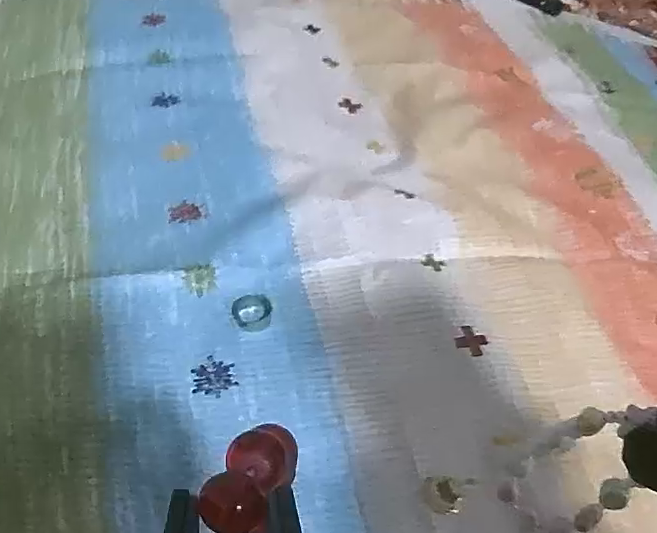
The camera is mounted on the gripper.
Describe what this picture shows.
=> A gripper at the bottom edge is at a red, rounded object above a colorful striped cloth, with a small teal ring-like item and a string of beads also lying on the cloth.
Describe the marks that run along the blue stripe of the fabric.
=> They are small starburst-like motifs in different colors, arranged in a line.
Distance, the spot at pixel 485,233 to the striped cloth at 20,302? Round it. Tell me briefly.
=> roughly 0.29 m
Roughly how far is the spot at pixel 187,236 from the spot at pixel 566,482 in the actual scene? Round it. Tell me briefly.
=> I get 0.25 m.
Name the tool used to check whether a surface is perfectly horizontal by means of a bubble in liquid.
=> A spirit level
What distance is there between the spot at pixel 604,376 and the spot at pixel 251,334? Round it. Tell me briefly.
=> Somewhere around 0.22 m.
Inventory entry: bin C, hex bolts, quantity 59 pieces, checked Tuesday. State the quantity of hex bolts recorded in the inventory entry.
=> The entry records 59 pieces.
